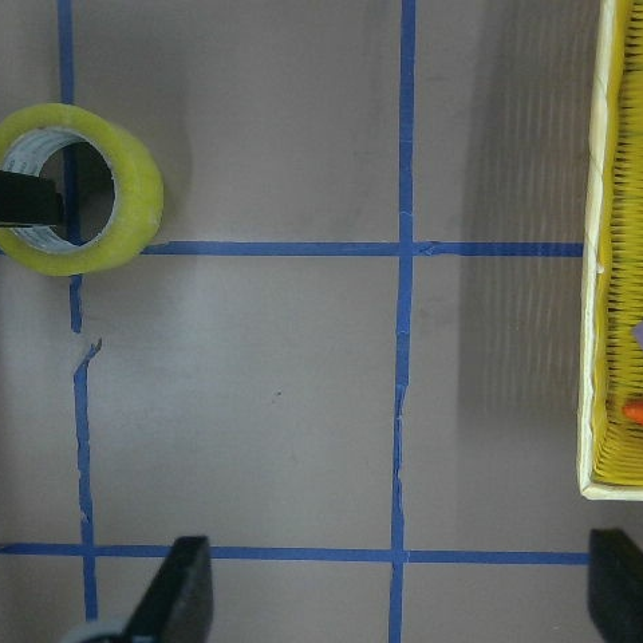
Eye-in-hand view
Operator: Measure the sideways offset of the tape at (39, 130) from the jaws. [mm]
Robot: left: 215
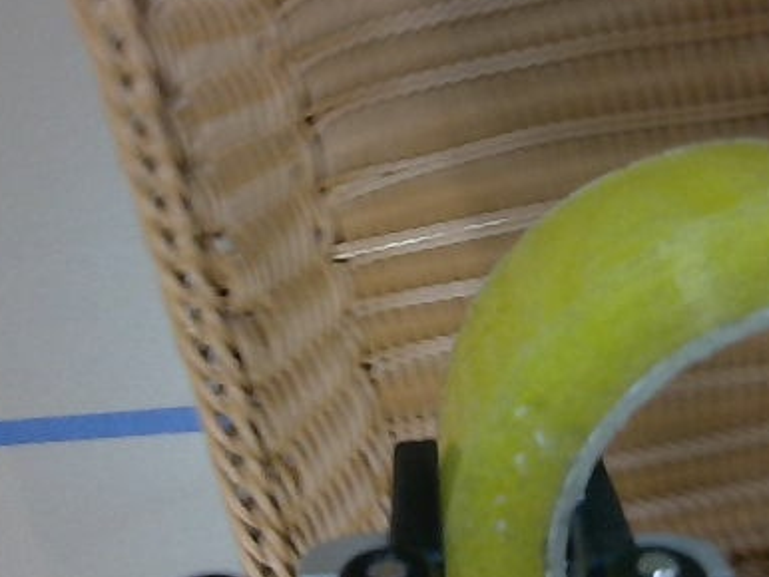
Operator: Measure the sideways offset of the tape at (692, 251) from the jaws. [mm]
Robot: right: 20
